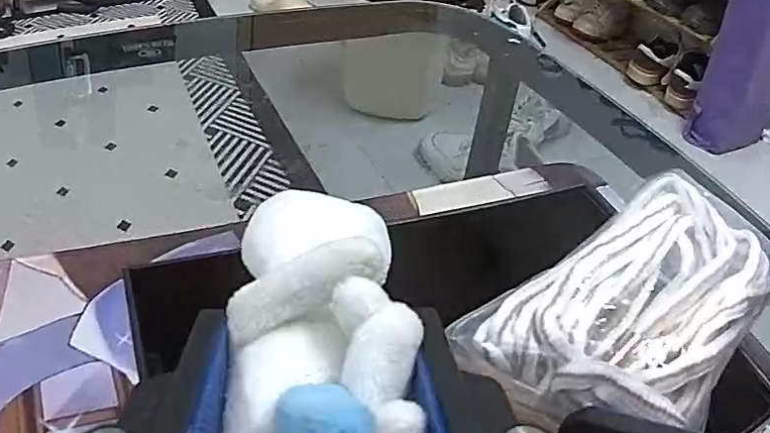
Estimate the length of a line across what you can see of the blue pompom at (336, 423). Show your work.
Physical size: about 1.5 cm
Edge pixels: (275, 423), (374, 423)
Apparent size = 374 - 275 = 99 px
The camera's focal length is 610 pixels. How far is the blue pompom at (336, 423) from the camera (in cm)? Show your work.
Distance = focal length * physical size / apparent size = 610 * 1.5 / 99 = 9.2 cm
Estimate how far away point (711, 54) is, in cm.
124.6
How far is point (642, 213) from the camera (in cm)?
15.6
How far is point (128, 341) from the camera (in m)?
0.238
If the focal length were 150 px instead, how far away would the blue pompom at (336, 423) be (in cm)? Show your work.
Distance = focal length * physical size / apparent size = 150 * 1.5 / 99 = 2.3 cm
